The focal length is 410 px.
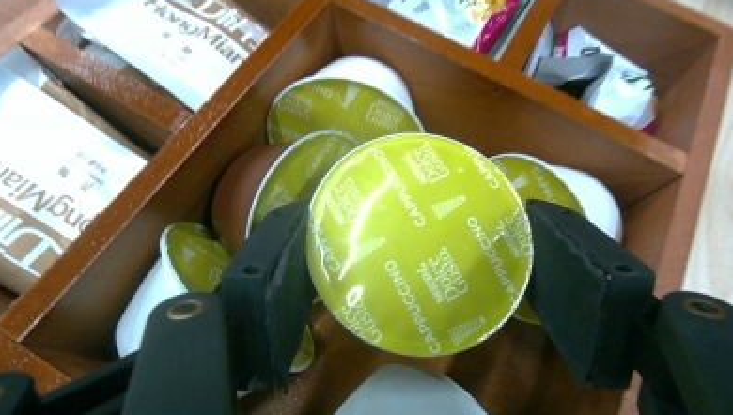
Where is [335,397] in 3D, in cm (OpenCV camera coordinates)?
(-1.0, 6.1, 13.1)

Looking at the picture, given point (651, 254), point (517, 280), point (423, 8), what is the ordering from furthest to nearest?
point (423, 8) > point (651, 254) > point (517, 280)

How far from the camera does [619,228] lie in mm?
122

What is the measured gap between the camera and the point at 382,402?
0.099m

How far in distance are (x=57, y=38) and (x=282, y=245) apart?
9.9 centimetres

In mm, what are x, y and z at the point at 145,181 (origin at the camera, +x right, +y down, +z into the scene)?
(-54, -7, 102)

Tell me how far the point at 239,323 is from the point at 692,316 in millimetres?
71

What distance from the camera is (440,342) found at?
0.266 ft

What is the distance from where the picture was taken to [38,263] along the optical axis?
0.110 meters

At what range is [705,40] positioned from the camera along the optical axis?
0.137 m

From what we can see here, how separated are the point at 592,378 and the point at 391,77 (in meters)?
0.103

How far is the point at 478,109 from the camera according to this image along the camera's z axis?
13.4cm

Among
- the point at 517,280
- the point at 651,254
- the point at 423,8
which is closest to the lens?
the point at 517,280

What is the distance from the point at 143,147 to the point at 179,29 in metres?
0.040

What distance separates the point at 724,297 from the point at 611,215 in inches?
3.09

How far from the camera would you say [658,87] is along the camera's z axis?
156 mm

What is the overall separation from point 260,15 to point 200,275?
0.096 m

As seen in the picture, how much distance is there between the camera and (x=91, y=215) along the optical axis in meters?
0.116

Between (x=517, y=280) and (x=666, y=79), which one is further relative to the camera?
(x=666, y=79)

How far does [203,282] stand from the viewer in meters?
0.101

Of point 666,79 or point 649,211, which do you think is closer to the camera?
point 649,211

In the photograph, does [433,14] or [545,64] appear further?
[433,14]

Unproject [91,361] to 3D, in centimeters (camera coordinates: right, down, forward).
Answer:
(-6.9, 3.9, 10.4)
